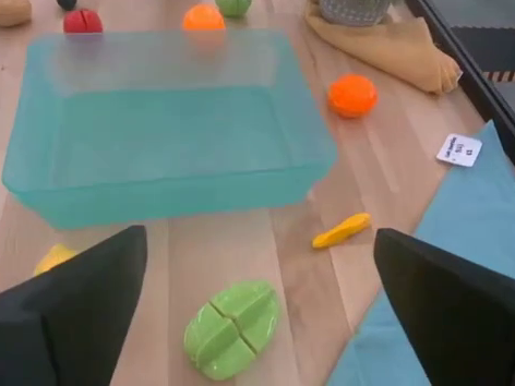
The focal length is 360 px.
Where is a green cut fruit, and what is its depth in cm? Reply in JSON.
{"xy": [232, 326], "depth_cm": 23.3}
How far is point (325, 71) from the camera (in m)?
0.454
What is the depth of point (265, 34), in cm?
37.5
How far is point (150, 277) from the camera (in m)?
0.283
